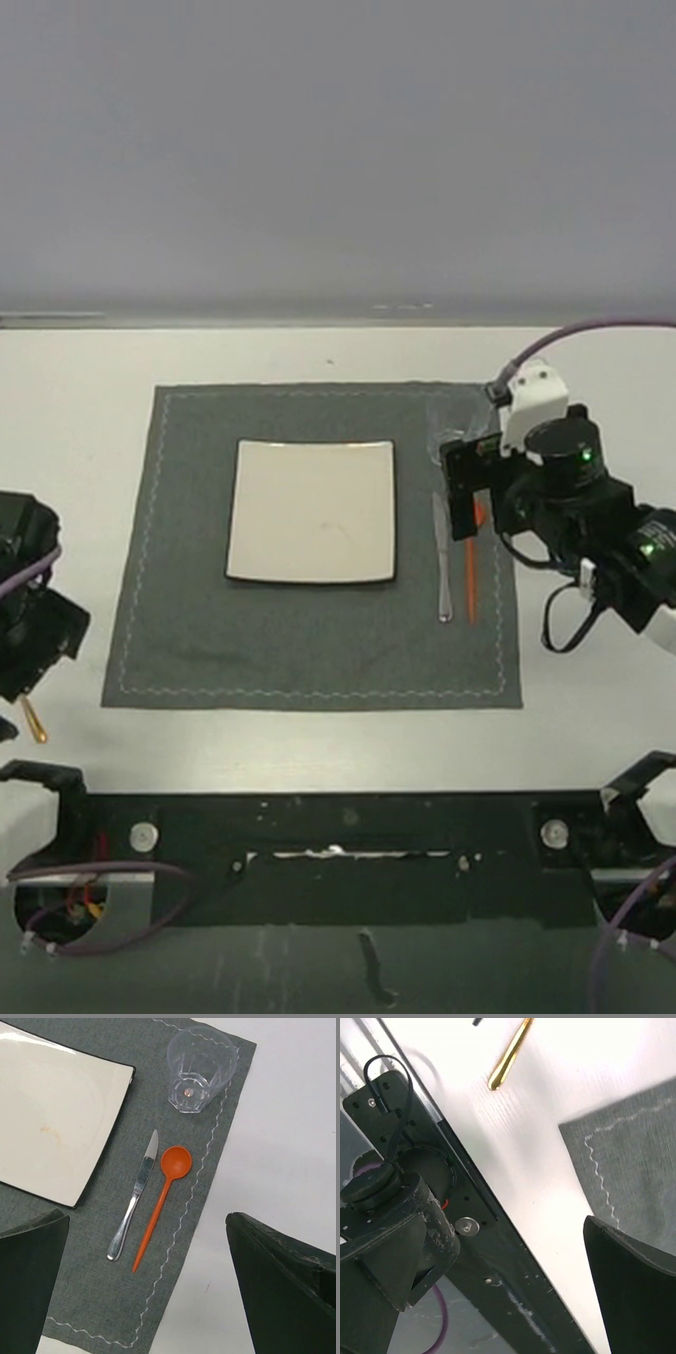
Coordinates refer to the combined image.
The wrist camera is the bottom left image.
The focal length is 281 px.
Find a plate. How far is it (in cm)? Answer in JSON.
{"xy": [31, 1112], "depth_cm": 38.5}
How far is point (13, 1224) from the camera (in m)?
0.36
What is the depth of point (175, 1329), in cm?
34.8
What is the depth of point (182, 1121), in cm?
40.1
